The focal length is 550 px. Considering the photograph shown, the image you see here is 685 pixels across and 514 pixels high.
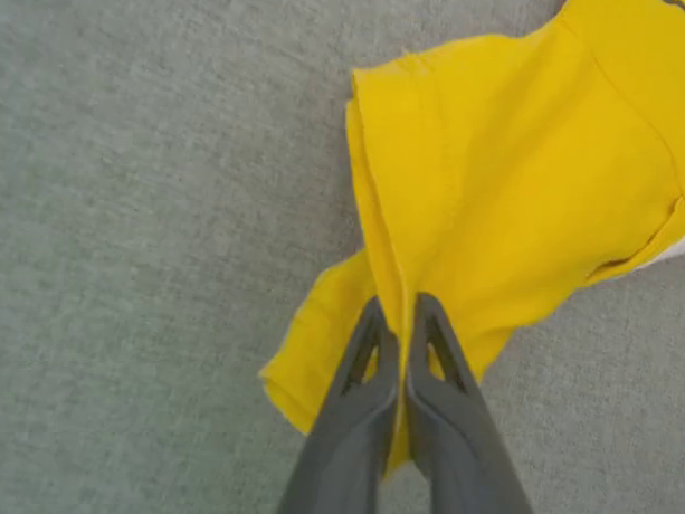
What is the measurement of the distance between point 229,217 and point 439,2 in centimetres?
8.3

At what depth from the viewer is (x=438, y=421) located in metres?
0.073

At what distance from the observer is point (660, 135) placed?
0.529 feet

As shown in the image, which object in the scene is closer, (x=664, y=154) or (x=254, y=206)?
(x=254, y=206)

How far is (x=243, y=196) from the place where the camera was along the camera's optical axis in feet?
0.418

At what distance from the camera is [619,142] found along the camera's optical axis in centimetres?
15.3

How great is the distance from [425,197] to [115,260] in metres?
0.065

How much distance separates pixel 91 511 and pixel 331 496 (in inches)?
2.99

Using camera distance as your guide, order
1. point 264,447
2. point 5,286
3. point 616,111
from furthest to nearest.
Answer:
point 616,111 → point 264,447 → point 5,286

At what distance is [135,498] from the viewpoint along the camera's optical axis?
122mm

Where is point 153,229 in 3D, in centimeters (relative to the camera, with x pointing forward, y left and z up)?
(12.1, 3.9, 0.6)

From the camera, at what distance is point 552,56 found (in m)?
0.152

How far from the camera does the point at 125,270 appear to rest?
0.392 feet

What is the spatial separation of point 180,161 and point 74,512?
0.238ft

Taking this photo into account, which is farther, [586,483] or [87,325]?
[586,483]

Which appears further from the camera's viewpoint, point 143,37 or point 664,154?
point 664,154

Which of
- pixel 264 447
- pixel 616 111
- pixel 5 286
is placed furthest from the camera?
pixel 616 111

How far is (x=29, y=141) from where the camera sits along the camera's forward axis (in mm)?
112

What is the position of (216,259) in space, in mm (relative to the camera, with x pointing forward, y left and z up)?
(126, 27, -1)

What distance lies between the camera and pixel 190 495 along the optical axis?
0.126 metres

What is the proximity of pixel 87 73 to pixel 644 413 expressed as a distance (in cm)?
19.1

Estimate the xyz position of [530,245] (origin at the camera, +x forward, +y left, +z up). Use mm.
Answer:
(138, -48, 3)
